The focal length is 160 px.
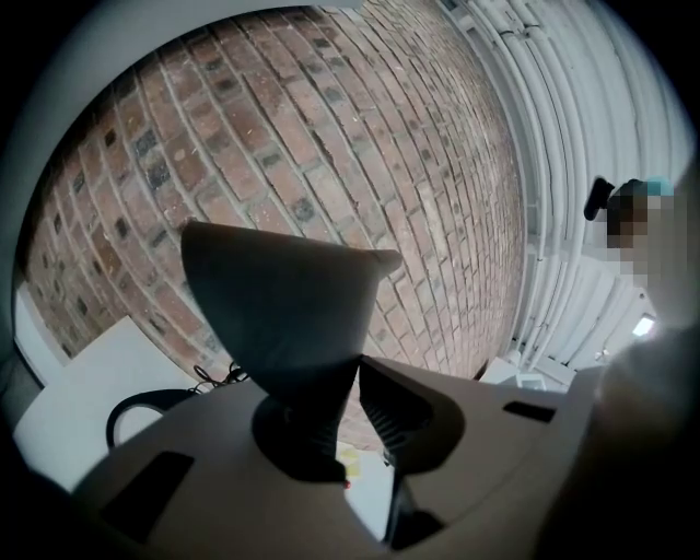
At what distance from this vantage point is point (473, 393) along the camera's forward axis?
0.166 ft

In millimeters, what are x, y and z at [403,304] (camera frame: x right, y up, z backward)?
(142, -70, -436)

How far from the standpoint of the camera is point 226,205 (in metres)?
0.213

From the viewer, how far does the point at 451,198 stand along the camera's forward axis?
0.421m

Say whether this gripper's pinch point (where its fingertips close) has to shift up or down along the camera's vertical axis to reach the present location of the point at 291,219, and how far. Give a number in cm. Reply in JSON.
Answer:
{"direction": "up", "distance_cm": 15.6}

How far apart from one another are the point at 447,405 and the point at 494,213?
883 millimetres

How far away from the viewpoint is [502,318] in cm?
106.5

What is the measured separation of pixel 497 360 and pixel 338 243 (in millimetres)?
1785

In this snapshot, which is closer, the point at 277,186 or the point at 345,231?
the point at 277,186

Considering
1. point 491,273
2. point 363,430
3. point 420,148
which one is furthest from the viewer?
point 491,273

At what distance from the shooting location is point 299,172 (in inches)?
9.71

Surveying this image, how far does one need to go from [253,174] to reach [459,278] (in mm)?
667

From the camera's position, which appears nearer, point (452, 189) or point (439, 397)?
point (439, 397)

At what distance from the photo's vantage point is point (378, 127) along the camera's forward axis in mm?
278

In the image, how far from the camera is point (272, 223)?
0.253 meters

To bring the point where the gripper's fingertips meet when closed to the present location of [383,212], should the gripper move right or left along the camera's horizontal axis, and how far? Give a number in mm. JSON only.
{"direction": "right", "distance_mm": 62}

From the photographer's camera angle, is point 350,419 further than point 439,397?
Yes

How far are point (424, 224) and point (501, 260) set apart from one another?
0.731 m

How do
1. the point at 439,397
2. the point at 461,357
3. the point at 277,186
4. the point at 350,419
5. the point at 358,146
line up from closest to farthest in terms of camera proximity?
the point at 439,397 → the point at 277,186 → the point at 358,146 → the point at 350,419 → the point at 461,357

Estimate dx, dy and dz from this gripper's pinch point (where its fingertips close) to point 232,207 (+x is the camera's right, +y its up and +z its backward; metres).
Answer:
(-0.196, 0.168, -0.108)

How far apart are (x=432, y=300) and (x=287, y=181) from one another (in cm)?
50.5

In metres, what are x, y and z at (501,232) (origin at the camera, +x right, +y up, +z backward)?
(0.770, 0.240, -0.654)

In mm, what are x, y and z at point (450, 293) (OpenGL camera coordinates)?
(353, -52, -535)

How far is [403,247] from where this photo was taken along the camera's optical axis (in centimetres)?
38.5

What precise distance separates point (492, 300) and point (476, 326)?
20.3 centimetres

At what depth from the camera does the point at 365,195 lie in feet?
1.014

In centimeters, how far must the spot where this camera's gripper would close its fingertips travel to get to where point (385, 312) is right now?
31.7
